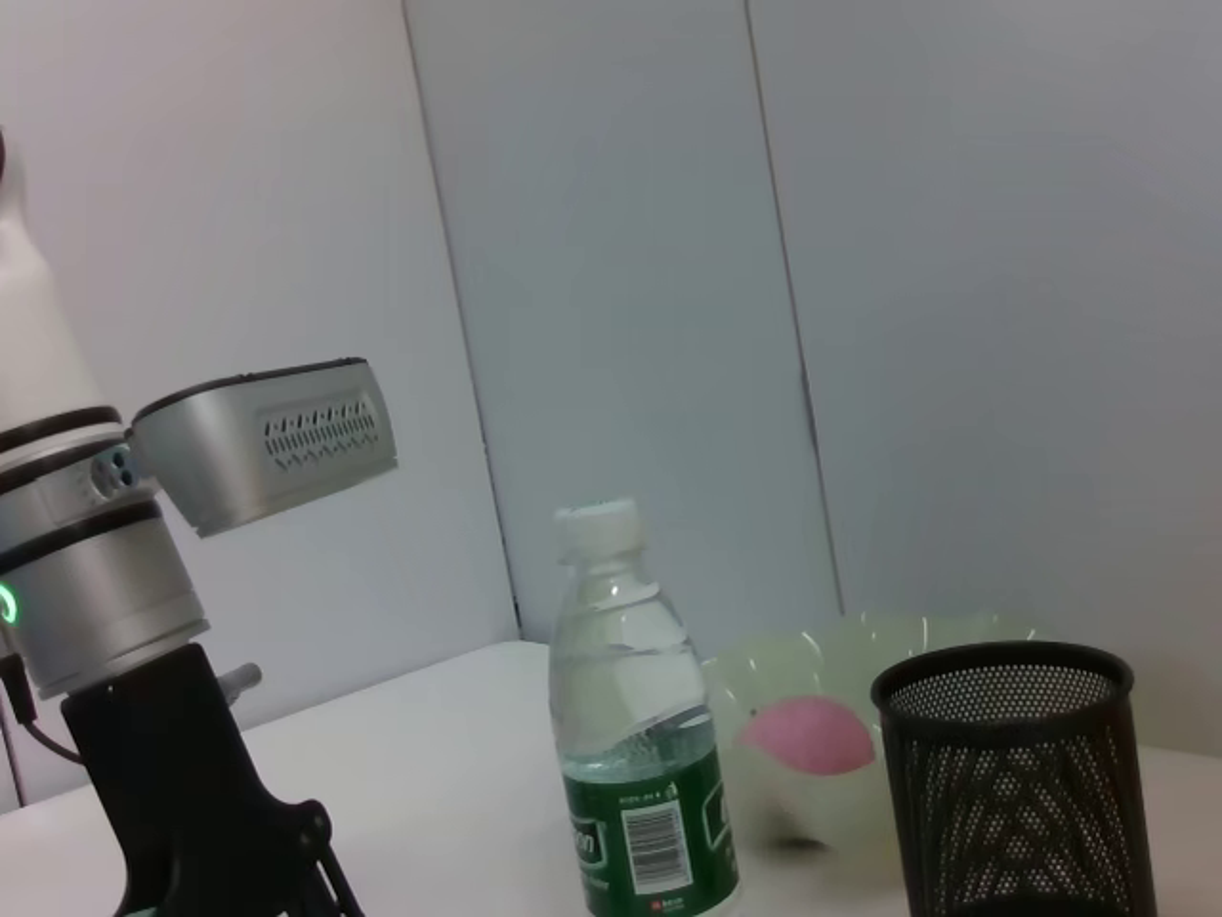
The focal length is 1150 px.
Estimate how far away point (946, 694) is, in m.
0.419
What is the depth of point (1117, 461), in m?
0.541
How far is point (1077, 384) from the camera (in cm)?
54.9
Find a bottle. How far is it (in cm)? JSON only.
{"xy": [638, 738], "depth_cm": 41.0}
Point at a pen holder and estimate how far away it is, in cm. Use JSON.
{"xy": [1009, 774], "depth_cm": 34.9}
